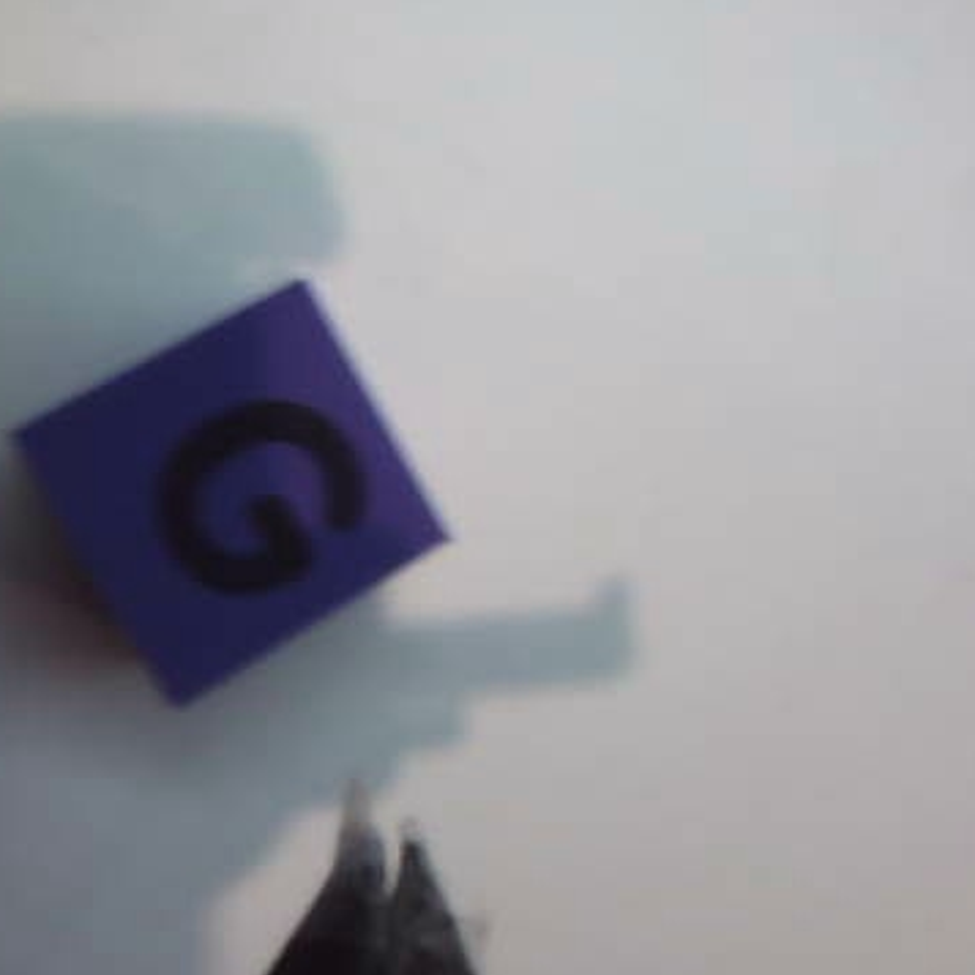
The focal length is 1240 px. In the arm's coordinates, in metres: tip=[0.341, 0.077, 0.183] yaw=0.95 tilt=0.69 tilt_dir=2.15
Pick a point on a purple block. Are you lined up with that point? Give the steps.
Purple block: pixel (228, 482)
Going straight down, the gripper lands at: (263, 665)
Error right in the image ≈ -0.007 m
Error up in the image ≈ 0.028 m
Image right, in the arm's axes = (cos(yaw), sin(yaw)) = (cos(0.95), sin(0.95)) = (0.582, 0.813)
Image up, in the arm's axes = (-sin(yaw), cos(yaw)) = (-0.813, 0.582)
Move = error right × image right + error up × image up = -0.007 × (0.582, 0.813) + 0.028 × (-0.813, 0.582) = (-0.027, 0.011) m
Target = tip + move = (0.341, 0.077) + (-0.027, 0.011) = (0.314, 0.088) m
Distance to move = √((-0.027)² + 0.011²) = 0.029 m
Lined up (within 0.02 m)? 0.029 ≥ 0.02, so no
